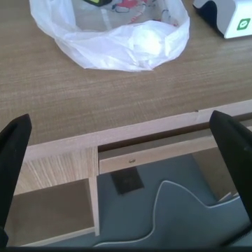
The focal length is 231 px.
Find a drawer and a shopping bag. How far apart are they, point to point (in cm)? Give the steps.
Drawer: pixel (154, 157), depth ≈ 37.4 cm
Shopping bag: pixel (112, 35), depth ≈ 26.0 cm
Gap across the image ≈ 17.1 cm
Depth gap = 37.4 − 26.0 = 11.4 cm
Total distance = √(gap across the image² + depth gap²) = √(17.1² + 11.4²) = 20.6 cm
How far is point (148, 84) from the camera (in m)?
0.305
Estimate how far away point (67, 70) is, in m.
0.321
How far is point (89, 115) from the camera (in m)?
0.274
